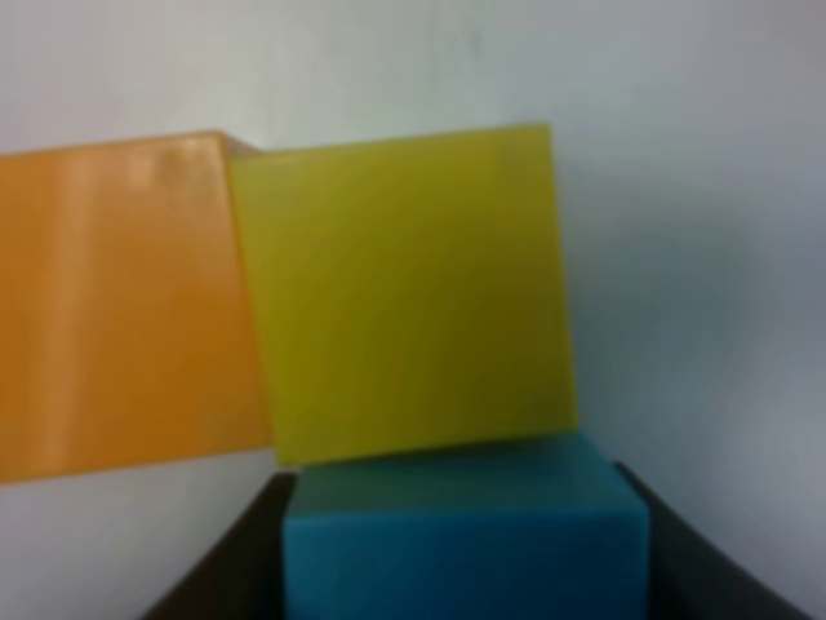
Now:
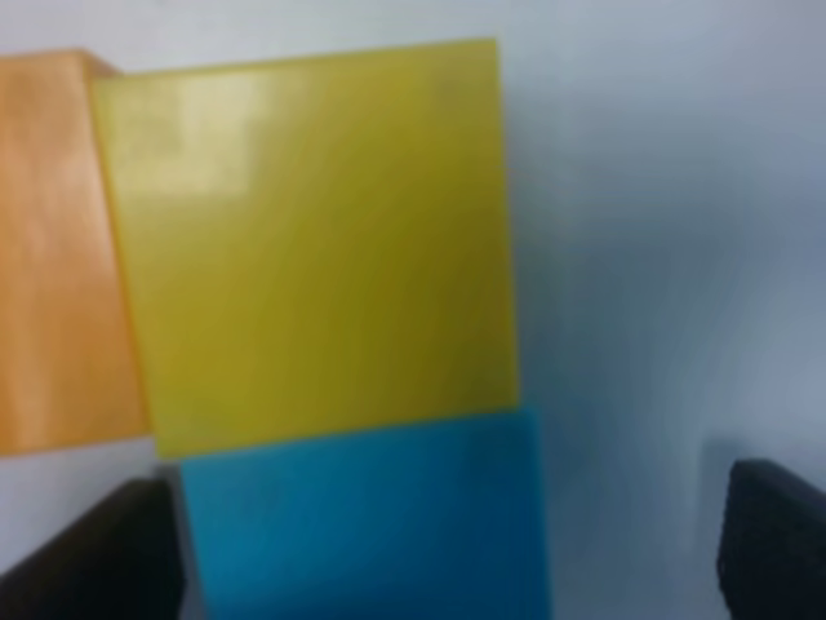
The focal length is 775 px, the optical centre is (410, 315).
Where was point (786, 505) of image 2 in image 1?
on the gripper
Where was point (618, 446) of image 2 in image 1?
[660, 480]
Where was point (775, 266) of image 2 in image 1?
[821, 340]
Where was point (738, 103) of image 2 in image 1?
[811, 193]
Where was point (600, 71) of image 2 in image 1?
[696, 146]
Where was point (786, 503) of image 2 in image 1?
on the gripper
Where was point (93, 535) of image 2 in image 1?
on the gripper
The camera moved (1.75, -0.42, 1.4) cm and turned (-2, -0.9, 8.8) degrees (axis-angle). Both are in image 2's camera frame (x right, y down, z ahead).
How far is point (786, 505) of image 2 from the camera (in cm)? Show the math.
Same point in image 1: it moves with the camera, so can't triangulate
Estimated depth: about 10.0 cm
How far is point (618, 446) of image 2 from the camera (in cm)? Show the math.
Same point in image 1: (660, 480)
Lens distortion: small
Without the rotation = (660, 480) rotated by (2, 0.9, -8.8) degrees = (692, 412)
Parallax in x = 692 - 618 = 74 px
Pixels from centre = 692 - 410 = 282 px
Depth = (focal length * move right - pixels from centre * move ahead) / parallax = (775 * 1.75 - 282 * 1.4) / 74 = (1356.25 - 394.8) / 74 = 961.45 / 74 = 13.0 cm
